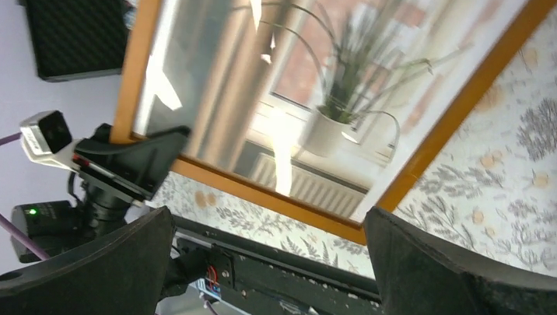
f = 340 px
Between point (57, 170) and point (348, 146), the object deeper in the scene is point (57, 170).
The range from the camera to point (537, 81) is 0.32 m.
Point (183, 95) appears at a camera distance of 0.35 m.
